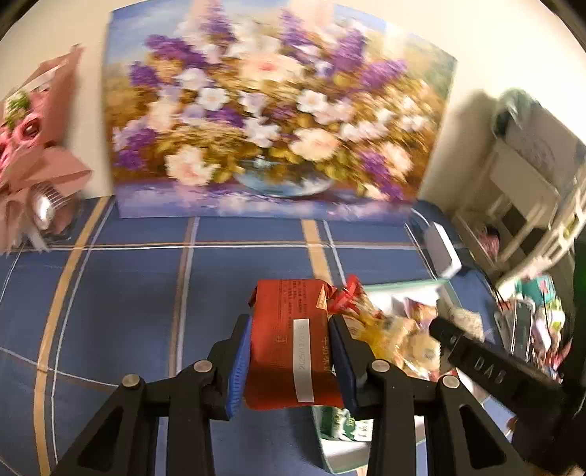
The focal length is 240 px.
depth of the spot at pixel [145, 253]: 34.1 centimeters.
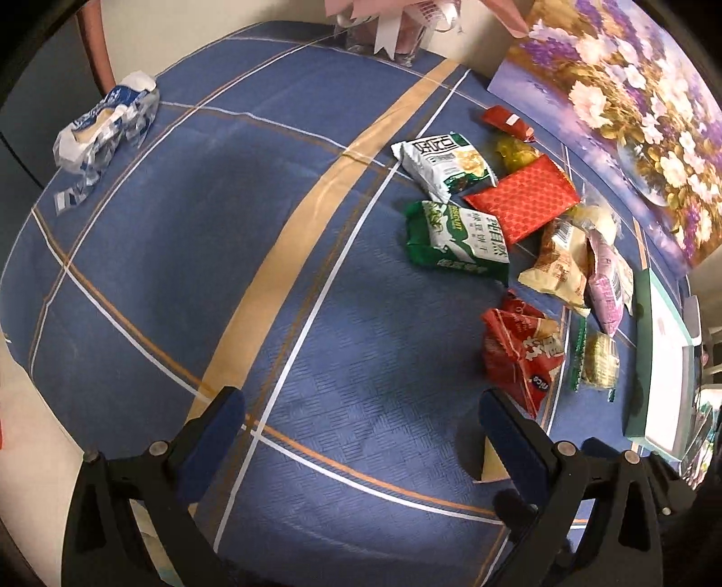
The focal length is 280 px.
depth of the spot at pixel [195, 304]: 15.7 centimeters.
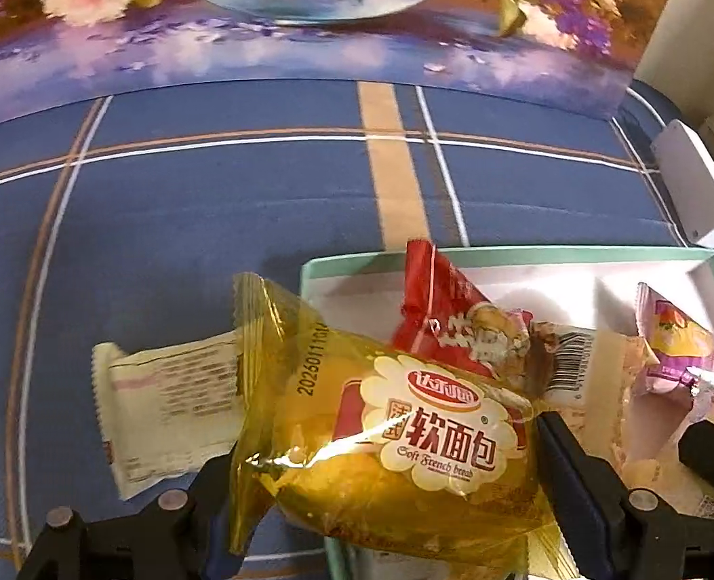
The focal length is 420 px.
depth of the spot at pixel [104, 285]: 18.7 centimeters.
